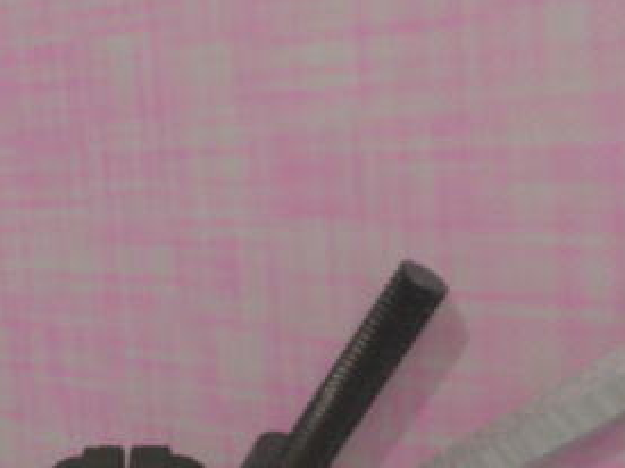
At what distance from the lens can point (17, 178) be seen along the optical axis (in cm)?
15.0

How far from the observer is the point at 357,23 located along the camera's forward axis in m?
0.12

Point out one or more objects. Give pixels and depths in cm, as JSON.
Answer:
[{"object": "bolt", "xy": [301, 462], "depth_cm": 12.7}]

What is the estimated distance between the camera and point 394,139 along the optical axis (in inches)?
4.86

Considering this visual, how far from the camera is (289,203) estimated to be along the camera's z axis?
5.16 inches

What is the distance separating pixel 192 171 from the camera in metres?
0.14

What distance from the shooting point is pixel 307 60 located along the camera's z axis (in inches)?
4.93

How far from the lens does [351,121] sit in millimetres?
125
